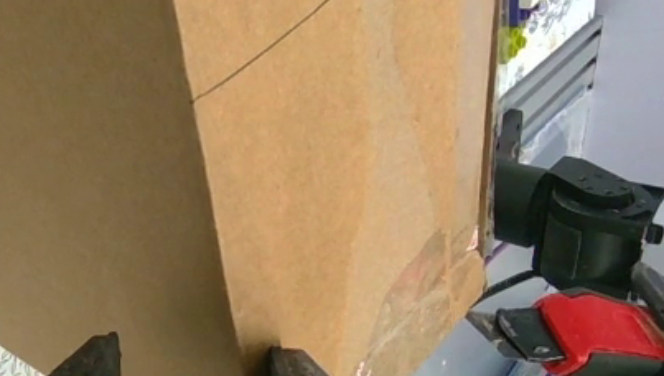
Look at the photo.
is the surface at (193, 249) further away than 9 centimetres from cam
yes
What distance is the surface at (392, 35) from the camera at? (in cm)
approx. 15.4 centimetres
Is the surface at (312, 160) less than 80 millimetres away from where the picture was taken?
no
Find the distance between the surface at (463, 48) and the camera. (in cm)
approx. 18.4 centimetres
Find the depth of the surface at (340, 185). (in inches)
approx. 5.9 inches
